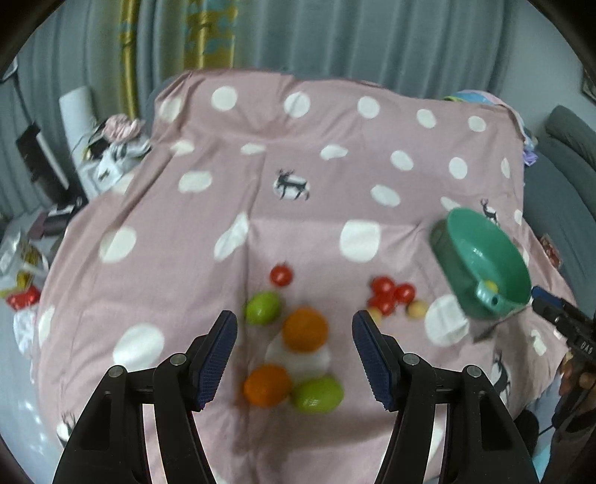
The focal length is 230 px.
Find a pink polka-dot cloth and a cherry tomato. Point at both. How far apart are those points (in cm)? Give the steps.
Pink polka-dot cloth: at (330, 178), depth ≈ 45.5 cm
Cherry tomato: at (282, 274), depth ≈ 26.7 cm
Gap in the image plane ≈ 20.0 cm
Depth gap = 45.5 − 26.7 = 18.8 cm
Total distance = √(gap in the image plane² + depth gap²) = √(20.0² + 18.8²) = 27.4 cm
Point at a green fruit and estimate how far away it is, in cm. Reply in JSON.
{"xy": [319, 395], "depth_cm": 16.7}
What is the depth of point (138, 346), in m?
0.19
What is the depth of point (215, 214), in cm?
34.7
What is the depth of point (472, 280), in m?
0.23
